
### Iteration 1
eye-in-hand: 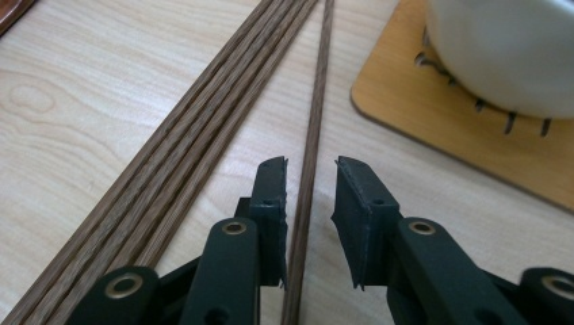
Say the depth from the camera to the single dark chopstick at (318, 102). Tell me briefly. Somewhere near 14.4 centimetres.
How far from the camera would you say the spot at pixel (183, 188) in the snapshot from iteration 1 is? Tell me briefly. 12.6 centimetres.

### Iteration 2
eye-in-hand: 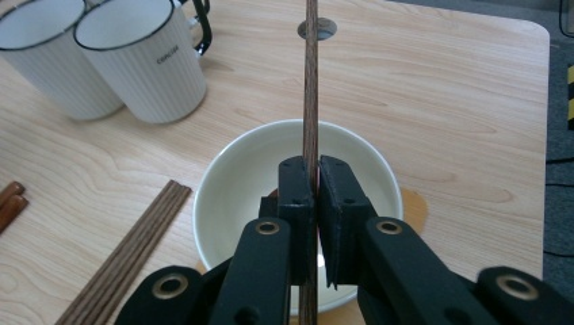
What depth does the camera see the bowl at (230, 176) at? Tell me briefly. About 20.2 centimetres.
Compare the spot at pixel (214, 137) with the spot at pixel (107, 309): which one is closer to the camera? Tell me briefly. The spot at pixel (107, 309) is nearer the lens.
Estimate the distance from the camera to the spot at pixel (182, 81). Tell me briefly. Estimated at 27.6 centimetres.

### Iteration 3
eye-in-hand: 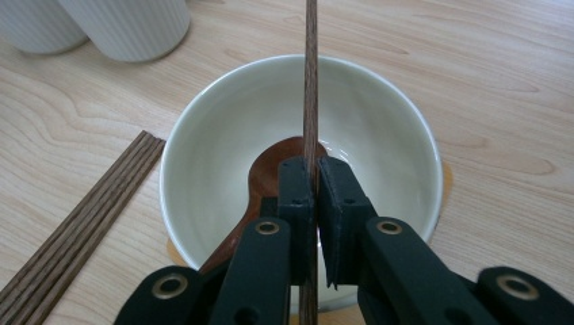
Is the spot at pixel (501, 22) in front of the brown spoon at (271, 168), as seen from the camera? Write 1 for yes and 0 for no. 0
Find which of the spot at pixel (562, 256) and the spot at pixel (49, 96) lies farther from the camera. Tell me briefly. The spot at pixel (49, 96) is more distant.
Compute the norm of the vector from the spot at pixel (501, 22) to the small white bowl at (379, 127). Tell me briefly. They're about 19.3 centimetres apart.
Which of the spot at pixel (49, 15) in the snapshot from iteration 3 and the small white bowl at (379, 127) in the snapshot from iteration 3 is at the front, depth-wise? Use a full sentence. That would be the small white bowl at (379, 127) in the snapshot from iteration 3.

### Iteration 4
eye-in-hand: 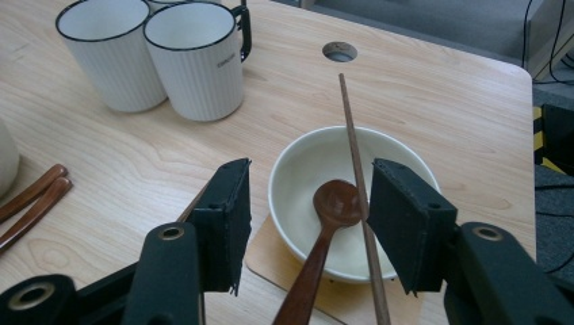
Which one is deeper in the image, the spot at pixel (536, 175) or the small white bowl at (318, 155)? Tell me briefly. That would be the spot at pixel (536, 175).
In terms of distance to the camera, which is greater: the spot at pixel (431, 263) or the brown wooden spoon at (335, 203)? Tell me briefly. I'd go with the brown wooden spoon at (335, 203).
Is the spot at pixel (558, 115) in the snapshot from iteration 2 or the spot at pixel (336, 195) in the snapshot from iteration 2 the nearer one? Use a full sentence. The spot at pixel (336, 195) in the snapshot from iteration 2 is closer.
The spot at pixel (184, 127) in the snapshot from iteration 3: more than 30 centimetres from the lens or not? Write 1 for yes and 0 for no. 0
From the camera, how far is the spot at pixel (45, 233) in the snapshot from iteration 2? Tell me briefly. Its depth is about 25.4 centimetres.
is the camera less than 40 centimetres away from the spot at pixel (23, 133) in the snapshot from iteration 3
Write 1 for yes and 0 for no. 1
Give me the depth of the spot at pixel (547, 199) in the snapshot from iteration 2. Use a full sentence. The spot at pixel (547, 199) in the snapshot from iteration 2 sits about 83.0 centimetres away.
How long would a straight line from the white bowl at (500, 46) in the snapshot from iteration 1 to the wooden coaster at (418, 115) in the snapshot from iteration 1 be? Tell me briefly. Close to 4.7 centimetres.
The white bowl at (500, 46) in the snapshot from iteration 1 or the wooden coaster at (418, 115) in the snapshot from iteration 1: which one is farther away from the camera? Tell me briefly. The wooden coaster is farther.
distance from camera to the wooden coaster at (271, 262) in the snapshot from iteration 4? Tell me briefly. 24.0 centimetres.
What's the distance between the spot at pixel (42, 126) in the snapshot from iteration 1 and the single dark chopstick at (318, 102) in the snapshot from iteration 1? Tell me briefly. 13.2 centimetres or so.
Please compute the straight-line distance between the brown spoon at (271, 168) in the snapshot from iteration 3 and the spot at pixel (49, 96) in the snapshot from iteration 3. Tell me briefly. Around 21.3 centimetres, point to point.
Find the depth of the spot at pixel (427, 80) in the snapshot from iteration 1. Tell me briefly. Estimated at 14.6 centimetres.
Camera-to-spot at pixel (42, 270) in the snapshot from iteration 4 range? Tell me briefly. Around 23.6 centimetres.
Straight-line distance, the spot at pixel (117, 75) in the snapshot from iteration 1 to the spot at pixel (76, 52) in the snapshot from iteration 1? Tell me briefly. I get 2.9 centimetres.
